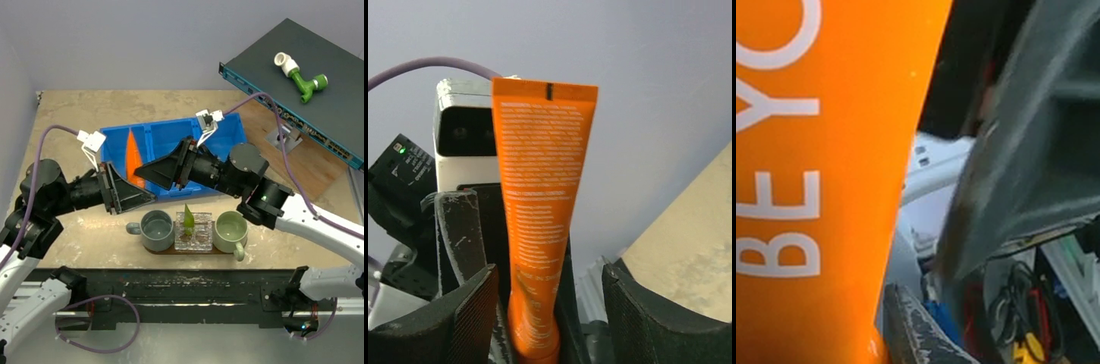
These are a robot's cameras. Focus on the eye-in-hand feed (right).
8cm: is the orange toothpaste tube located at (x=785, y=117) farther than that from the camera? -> Nope
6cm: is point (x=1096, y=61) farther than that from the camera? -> Yep
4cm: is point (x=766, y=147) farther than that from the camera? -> Yep
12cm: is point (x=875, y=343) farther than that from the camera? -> Nope
